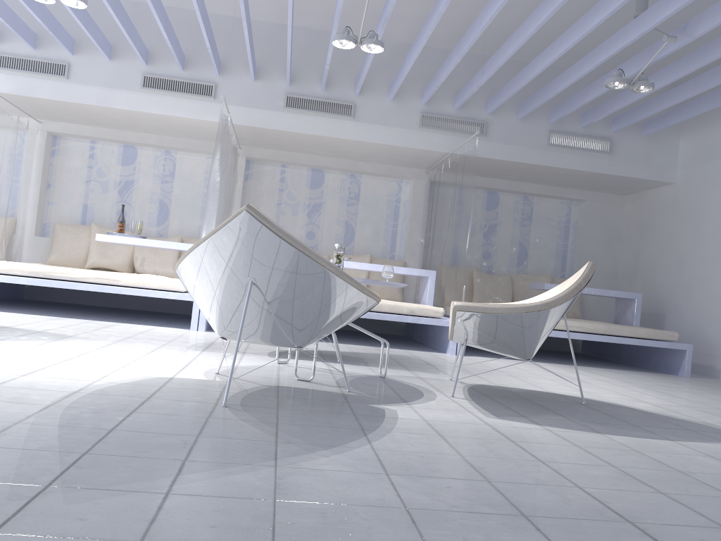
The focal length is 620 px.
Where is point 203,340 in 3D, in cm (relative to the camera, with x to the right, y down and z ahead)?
(-113, 50, 449)

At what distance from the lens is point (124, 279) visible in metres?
5.13

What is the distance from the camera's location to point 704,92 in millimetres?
6507

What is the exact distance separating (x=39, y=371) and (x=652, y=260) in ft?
21.3

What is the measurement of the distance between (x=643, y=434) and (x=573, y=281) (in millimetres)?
991

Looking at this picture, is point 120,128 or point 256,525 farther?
point 120,128

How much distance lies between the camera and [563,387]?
392 cm

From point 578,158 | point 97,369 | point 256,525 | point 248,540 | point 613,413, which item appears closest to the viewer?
point 248,540

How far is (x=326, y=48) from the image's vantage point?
6.37 meters

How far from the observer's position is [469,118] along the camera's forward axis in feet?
21.5

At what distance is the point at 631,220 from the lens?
7635mm

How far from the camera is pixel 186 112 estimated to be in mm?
6186

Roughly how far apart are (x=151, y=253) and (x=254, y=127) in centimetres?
186

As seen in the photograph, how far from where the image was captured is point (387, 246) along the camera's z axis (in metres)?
7.63

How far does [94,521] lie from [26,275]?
14.8 ft

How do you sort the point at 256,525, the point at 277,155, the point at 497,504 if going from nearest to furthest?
the point at 256,525
the point at 497,504
the point at 277,155

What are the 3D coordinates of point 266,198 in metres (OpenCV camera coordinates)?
(-1.12, -0.86, 7.46)

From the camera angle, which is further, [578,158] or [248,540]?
[578,158]

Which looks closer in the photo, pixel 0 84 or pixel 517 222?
pixel 0 84

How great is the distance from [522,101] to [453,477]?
5669 mm

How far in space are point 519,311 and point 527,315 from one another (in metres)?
0.05

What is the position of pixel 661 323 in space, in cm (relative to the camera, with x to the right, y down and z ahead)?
(328, 58, 681)

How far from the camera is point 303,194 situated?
24.7ft
